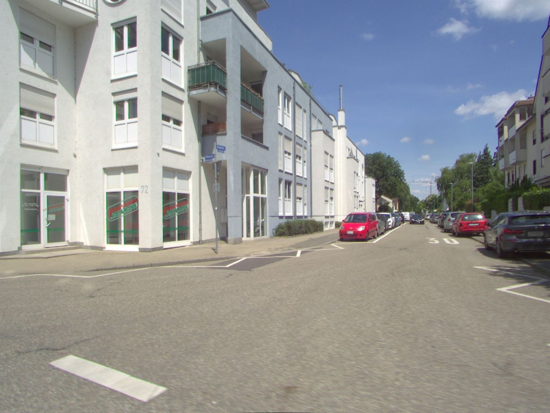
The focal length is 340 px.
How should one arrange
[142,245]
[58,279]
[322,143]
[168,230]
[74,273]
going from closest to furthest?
[58,279], [74,273], [142,245], [168,230], [322,143]

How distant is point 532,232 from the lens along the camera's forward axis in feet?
32.8

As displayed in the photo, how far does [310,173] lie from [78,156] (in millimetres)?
16586

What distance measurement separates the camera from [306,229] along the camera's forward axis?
2241 centimetres

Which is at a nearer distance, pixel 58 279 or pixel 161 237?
pixel 58 279

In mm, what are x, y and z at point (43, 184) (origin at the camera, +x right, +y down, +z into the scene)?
(-9379, -852, 13745)

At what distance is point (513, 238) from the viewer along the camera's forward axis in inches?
401

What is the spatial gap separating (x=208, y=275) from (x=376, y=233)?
13.6 m

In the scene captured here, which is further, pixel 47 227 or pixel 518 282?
pixel 47 227

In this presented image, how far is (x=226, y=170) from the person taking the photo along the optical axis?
18.3m

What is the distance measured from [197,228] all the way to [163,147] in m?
3.98

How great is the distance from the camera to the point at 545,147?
2576 centimetres

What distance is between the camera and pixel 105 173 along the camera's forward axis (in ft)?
47.2

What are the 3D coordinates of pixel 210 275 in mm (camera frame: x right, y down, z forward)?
(-1656, 1698, 8630)

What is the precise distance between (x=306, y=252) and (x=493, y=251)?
7.30m

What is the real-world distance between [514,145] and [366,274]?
124 ft

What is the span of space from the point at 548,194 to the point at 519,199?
584 centimetres

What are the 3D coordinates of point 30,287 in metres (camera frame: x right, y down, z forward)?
(-5.44, 1.73, 7.51)

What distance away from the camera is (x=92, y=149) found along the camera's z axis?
14.6m

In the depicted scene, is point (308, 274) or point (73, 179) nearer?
point (308, 274)

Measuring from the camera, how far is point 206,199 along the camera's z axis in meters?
16.7

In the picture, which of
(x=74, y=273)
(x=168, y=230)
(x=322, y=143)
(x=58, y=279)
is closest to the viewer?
(x=58, y=279)

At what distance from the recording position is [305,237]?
1997 centimetres
